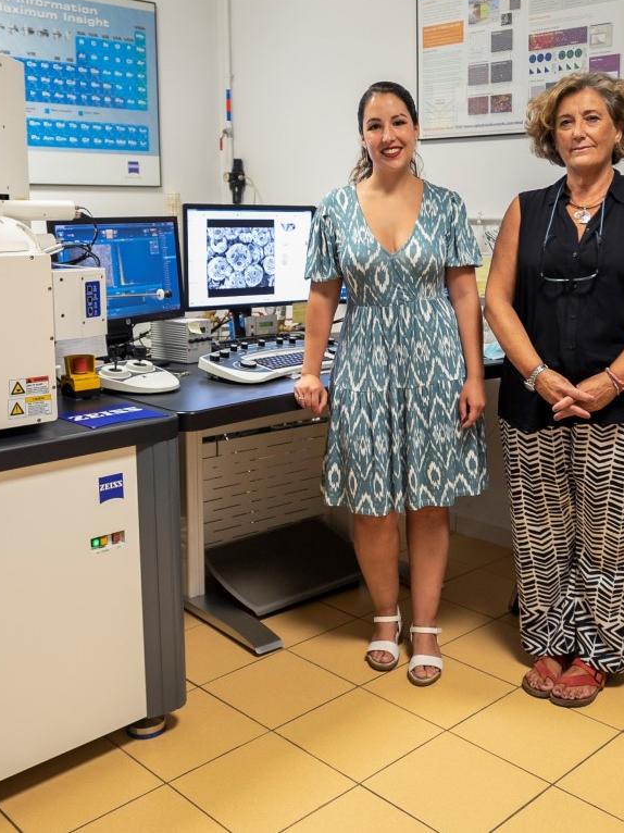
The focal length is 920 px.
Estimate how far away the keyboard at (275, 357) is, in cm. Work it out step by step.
Endpoints: (198, 368), (336, 348)
True size ~ 37.9 cm
Apparent size = sqrt((336 - 198)**2 + (368 - 348)**2) = 139 px
Distance = focal length * true size / apparent size = 920 * 37.9 / 139 = 250.8 cm
